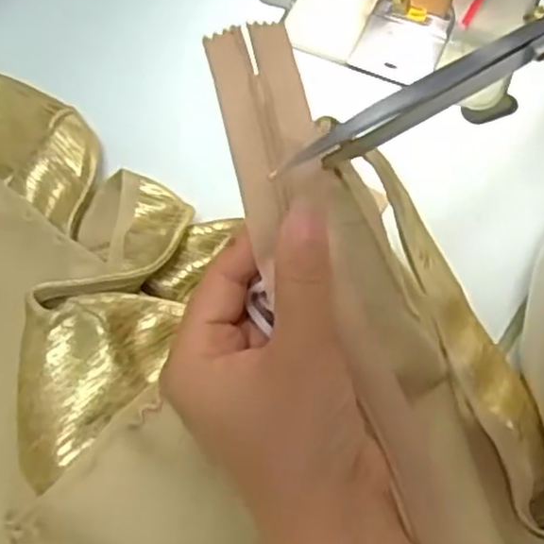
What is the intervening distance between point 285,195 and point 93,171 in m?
0.245

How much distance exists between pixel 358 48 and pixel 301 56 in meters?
0.044

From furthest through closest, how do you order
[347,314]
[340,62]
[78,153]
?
[340,62] → [78,153] → [347,314]

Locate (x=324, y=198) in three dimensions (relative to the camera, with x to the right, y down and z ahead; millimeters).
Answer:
(21, -29, 288)

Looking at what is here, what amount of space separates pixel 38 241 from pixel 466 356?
0.265m

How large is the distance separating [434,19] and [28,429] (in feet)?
1.305

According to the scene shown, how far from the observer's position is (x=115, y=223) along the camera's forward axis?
18.87 inches

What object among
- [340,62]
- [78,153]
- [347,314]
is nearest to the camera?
[347,314]

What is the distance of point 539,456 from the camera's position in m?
0.394

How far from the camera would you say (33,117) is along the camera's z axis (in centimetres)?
50.6

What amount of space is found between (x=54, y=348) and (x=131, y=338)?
0.040 metres

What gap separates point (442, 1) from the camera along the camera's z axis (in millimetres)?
549

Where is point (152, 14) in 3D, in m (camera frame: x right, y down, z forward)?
(-0.094, -0.204, 0.571)

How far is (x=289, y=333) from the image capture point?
0.858ft

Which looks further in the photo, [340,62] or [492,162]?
[340,62]

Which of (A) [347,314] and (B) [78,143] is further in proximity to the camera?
(B) [78,143]

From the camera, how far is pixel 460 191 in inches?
19.04

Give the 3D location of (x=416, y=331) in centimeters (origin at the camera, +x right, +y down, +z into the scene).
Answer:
(6.5, 2.5, 33.4)

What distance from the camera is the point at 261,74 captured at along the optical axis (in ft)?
0.884

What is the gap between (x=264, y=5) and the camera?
0.568 meters

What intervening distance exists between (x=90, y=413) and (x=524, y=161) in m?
0.315

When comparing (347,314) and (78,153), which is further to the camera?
(78,153)

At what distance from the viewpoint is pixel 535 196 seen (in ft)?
1.611
